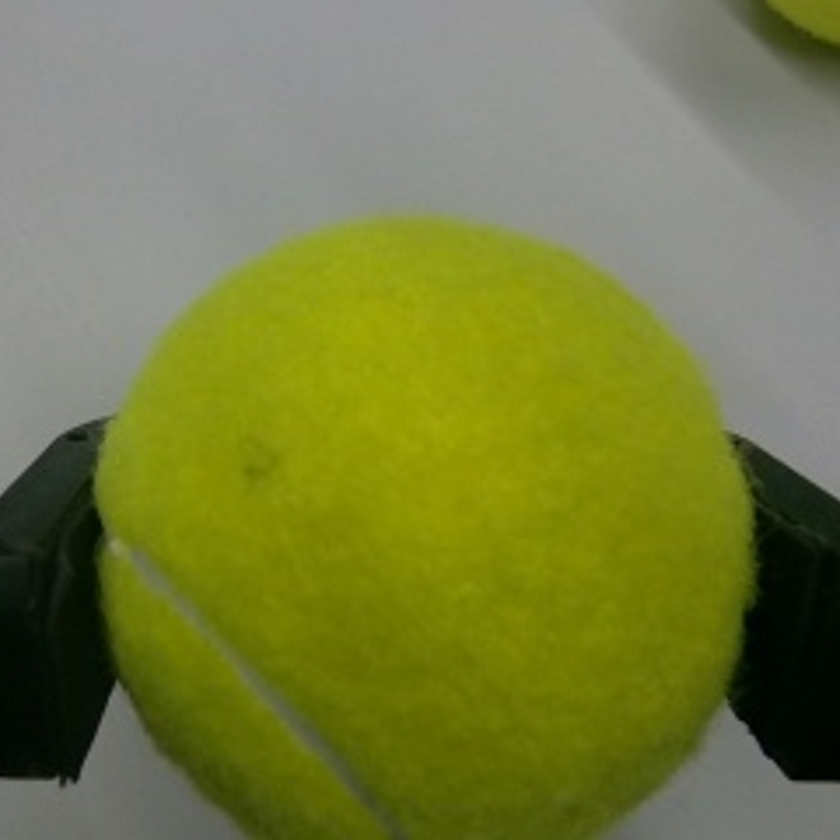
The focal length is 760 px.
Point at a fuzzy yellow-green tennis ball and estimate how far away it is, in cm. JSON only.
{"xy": [428, 572], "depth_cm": 5.8}
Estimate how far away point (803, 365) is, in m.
0.152
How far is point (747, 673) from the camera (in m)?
0.079
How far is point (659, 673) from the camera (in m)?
0.060
